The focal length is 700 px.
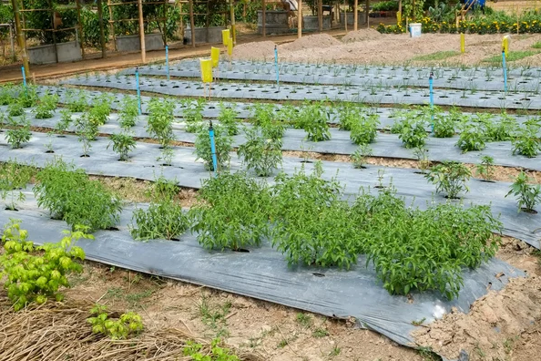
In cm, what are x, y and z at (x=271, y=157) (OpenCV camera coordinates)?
(1, -24, 709)

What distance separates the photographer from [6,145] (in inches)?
353

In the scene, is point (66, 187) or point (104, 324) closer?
point (104, 324)

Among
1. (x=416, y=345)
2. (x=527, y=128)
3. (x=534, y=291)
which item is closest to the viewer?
(x=416, y=345)

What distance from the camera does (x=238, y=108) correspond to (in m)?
10.9

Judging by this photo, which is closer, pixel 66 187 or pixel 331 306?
pixel 331 306

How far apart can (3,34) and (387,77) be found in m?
12.5

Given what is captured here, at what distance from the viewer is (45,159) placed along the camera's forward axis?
8.25 metres

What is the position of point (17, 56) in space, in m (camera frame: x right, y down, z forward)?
(-7.05, -3.44, 19.52)

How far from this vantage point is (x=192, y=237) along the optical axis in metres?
5.47

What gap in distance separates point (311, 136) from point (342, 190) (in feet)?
7.15

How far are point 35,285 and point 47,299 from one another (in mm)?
175

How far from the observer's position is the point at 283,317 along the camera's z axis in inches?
175

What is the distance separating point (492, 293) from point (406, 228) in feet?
2.30

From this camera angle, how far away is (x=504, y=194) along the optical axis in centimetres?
619

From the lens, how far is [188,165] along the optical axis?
7.68 m

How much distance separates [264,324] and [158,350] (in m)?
0.77

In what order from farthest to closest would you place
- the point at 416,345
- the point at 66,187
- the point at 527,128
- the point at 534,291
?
the point at 527,128
the point at 66,187
the point at 534,291
the point at 416,345

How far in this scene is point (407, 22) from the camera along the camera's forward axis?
23369 millimetres

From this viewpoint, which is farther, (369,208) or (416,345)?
(369,208)

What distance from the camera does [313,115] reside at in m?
8.47

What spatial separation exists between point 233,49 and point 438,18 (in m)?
10.1

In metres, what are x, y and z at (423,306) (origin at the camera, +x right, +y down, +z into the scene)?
(0.92, 0.76, 4.21)
